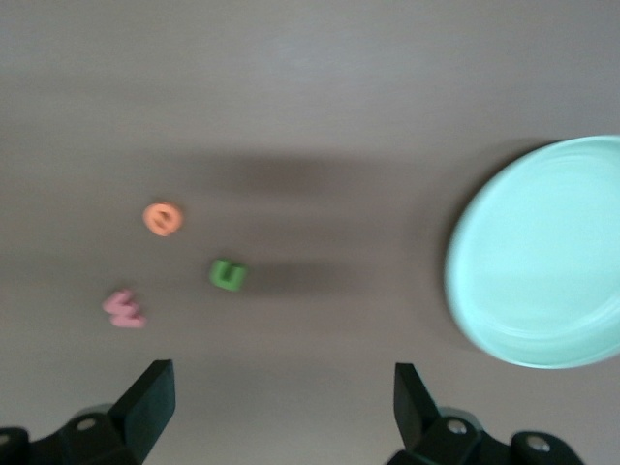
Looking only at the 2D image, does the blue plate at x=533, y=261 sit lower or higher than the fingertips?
higher

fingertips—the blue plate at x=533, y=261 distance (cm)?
25.4

